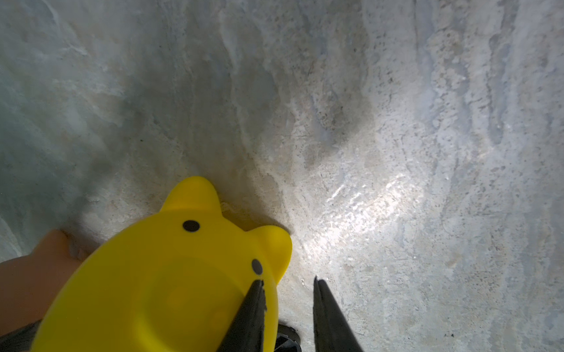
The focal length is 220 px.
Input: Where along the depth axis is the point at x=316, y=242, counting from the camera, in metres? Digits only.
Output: 0.150
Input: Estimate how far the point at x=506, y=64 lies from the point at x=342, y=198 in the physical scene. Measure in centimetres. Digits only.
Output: 9.2
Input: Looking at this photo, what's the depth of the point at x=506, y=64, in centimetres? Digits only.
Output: 9.1
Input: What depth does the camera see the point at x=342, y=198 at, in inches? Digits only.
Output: 5.2
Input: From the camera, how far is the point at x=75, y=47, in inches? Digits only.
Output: 5.5
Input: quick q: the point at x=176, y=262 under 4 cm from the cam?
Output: No.
